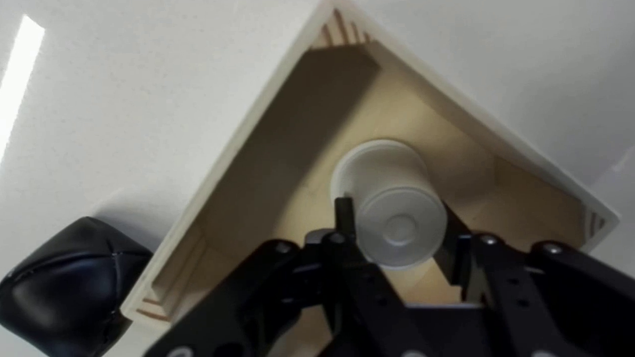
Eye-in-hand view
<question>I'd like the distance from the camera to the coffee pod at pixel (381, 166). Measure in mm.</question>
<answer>~166 millimeters</answer>
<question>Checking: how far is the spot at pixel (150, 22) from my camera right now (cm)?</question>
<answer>~15.9 centimeters</answer>
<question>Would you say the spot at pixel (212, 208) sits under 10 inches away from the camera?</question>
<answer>yes</answer>
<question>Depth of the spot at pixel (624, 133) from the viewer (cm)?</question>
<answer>~19.1 centimeters</answer>
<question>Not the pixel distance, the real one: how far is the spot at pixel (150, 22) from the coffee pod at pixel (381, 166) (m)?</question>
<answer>~0.118 meters</answer>
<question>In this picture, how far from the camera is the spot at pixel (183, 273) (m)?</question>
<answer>~0.158 meters</answer>
